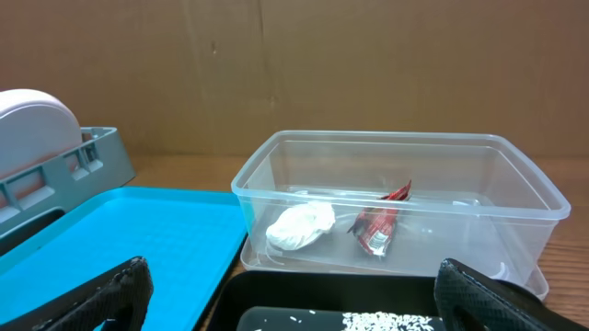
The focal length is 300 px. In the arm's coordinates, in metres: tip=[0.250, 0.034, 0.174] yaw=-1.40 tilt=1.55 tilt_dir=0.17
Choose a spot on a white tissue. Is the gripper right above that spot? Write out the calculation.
White tissue: at (306, 221)
Spot straight below the gripper: below the picture
Gap right in the picture ≈ 0.006 m
Gap up in the picture ≈ 0.225 m
Picture right, in the arm's axes = (cos(yaw), sin(yaw)) = (cos(-1.40), sin(-1.40)) = (0.170, -0.985)
Picture up, in the arm's axes = (-sin(yaw), cos(yaw)) = (0.985, 0.170)
Move = gap right × picture right + gap up × picture up = 0.006 × (0.170, -0.985) + 0.225 × (0.985, 0.170) = (0.223, 0.032) m
Target = tip + move = (0.250, 0.034) + (0.223, 0.032) = (0.473, 0.066) m
Distance to move = √(0.223² + 0.032²) = 0.225 m
Lined up (within 0.02 m)? 0.225 ≥ 0.02, so no
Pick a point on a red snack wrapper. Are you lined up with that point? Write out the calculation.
Red snack wrapper: at (373, 226)
Spot straight below the gripper: below the picture
Gap right in the picture ≈ 0.073 m
Gap up in the picture ≈ 0.173 m
Picture right, in the arm's axes = (cos(yaw), sin(yaw)) = (cos(-1.40), sin(-1.40)) = (0.170, -0.985)
Picture up, in the arm's axes = (-sin(yaw), cos(yaw)) = (0.985, 0.170)
Move = gap right × picture right + gap up × picture up = 0.073 × (0.170, -0.985) + 0.173 × (0.985, 0.170) = (0.183, -0.042) m
Target = tip + move = (0.250, 0.034) + (0.183, -0.042) = (0.433, -0.008) m
Distance to move = √(0.183² + (-0.042)²) = 0.188 m
Lined up (within 0.02 m)? 0.188 ≥ 0.02, so no
